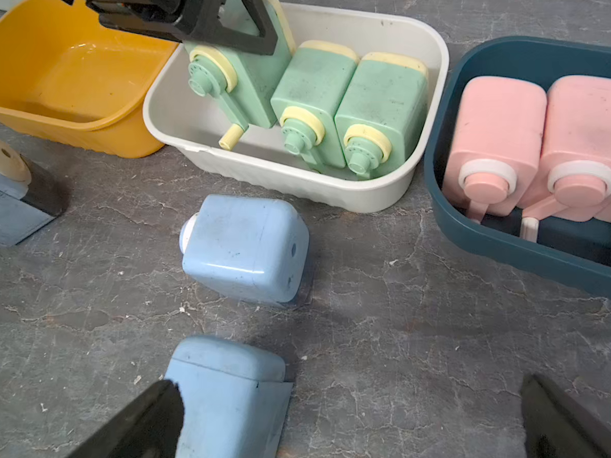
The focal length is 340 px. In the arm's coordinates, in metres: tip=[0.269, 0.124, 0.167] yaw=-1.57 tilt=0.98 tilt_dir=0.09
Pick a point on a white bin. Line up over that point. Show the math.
White bin: at (185, 118)
Where the gripper would land: (378, 413)
Gap right in the picture: about -0.182 m
Gap up in the picture: about 0.236 m
Picture right, in the arm's axes = (cos(yaw), sin(yaw)) = (cos(-1.57), sin(-1.57)) = (0.001, -1.000)
Picture up, in the arm's axes = (-sin(yaw), cos(yaw)) = (1.000, 0.001)
Move = gap right * picture right + gap up * picture up = -0.182 * (0.001, -1.000) + 0.236 * (1.000, 0.001) = (0.236, 0.182) m
Target = tip + move = (0.269, 0.124) + (0.236, 0.182) = (0.505, 0.306) m
Distance to move = sqrt(0.236^2 + 0.182^2) = 0.298 m
Already lined up (within 0.02 m)? 0.298 >= 0.02, so no
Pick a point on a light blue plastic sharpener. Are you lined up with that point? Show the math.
Light blue plastic sharpener: at (229, 377)
Where the gripper would land: (378, 413)
Gap right in the picture: about -0.073 m
Gap up in the picture: about 0.014 m
Picture right, in the arm's axes = (cos(yaw), sin(yaw)) = (cos(-1.57), sin(-1.57)) = (0.001, -1.000)
Picture up, in the arm's axes = (-sin(yaw), cos(yaw)) = (1.000, 0.001)
Move = gap right * picture right + gap up * picture up = -0.073 * (0.001, -1.000) + 0.014 * (1.000, 0.001) = (0.014, 0.073) m
Target = tip + move = (0.269, 0.124) + (0.014, 0.073) = (0.283, 0.197) m
Distance to move = sqrt(0.014^2 + 0.073^2) = 0.074 m
Lined up (within 0.02 m)? 0.074 >= 0.02, so no
